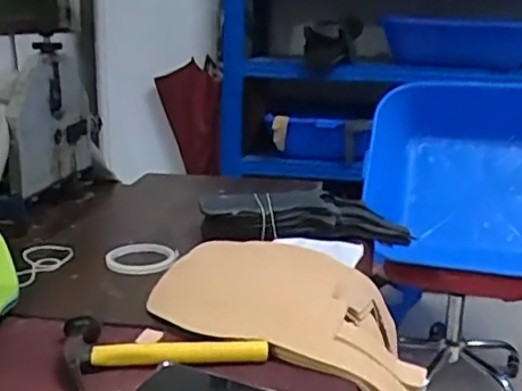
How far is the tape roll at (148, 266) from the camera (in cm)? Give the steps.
Edges: (104, 256), (178, 256)
Actual size ≈ 10.1 cm
Size in the image = 178 − 104 = 74 px
Focal length ≈ 640 px
Depth = focal length × actual size ÷ size in the image = 640 × 10.1 ÷ 74 = 87.4 cm
